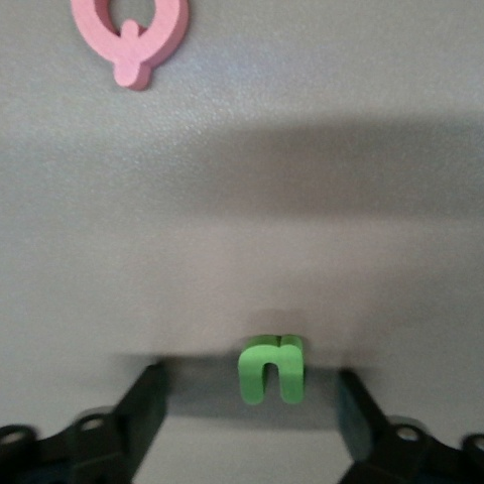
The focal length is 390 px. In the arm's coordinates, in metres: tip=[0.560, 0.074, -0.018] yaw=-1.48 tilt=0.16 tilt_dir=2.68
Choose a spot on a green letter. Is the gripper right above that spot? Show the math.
Green letter: at (283, 352)
Where the gripper would land: (251, 394)
Gap right in the image ≈ 0.016 m
Gap up in the image ≈ 0.030 m
Image right, in the arm's axes = (cos(yaw), sin(yaw)) = (cos(-1.48), sin(-1.48)) = (0.091, -0.996)
Image up, in the arm's axes = (-sin(yaw), cos(yaw)) = (0.996, 0.091)
Move = gap right · image right + gap up · image up = 0.016 · (0.091, -0.996) + 0.030 · (0.996, 0.091) = (0.031, -0.013) m
Target = tip + move = (0.560, 0.074) + (0.031, -0.013) = (0.591, 0.061) m
Distance to move = √(0.031² + (-0.013)²) = 0.034 m
Lined up (within 0.02 m)? 0.034 ≥ 0.02, so no
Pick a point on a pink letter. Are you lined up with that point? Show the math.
Pink letter: at (135, 50)
Where the gripper would land: (251, 394)
Gap right in the image ≈ -0.028 m
Gap up in the image ≈ 0.130 m
Image right, in the arm's axes = (cos(yaw), sin(yaw)) = (cos(-1.48), sin(-1.48)) = (0.091, -0.996)
Image up, in the arm's axes = (-sin(yaw), cos(yaw)) = (0.996, 0.091)
Move = gap right · image right + gap up · image up = -0.028 · (0.091, -0.996) + 0.130 · (0.996, 0.091) = (0.127, 0.040) m
Target = tip + move = (0.560, 0.074) + (0.127, 0.040) = (0.687, 0.114) m
Distance to move = √(0.127² + 0.040²) = 0.133 m
Lined up (within 0.02 m)? 0.133 ≥ 0.02, so no
